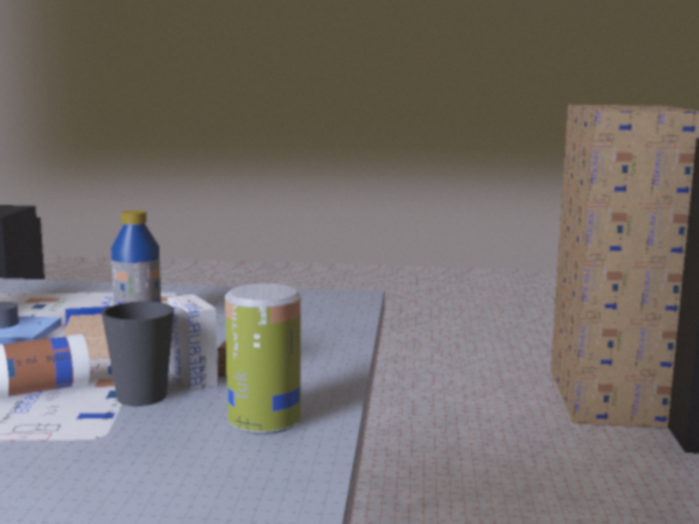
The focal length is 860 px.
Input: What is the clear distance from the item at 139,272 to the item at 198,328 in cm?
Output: 16 cm
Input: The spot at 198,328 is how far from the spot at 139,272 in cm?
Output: 22 cm
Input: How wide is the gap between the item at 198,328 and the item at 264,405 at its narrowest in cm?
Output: 7 cm
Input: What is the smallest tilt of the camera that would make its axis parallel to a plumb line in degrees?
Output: 77 degrees
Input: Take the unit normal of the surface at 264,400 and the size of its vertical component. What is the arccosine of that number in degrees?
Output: 90 degrees
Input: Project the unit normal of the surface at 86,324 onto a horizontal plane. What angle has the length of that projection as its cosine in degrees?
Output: 90 degrees
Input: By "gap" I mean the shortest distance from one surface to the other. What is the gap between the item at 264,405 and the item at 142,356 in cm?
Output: 7 cm
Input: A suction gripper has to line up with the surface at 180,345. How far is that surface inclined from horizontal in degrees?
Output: 90 degrees
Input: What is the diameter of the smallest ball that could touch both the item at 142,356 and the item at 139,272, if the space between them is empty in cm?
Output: 19 cm
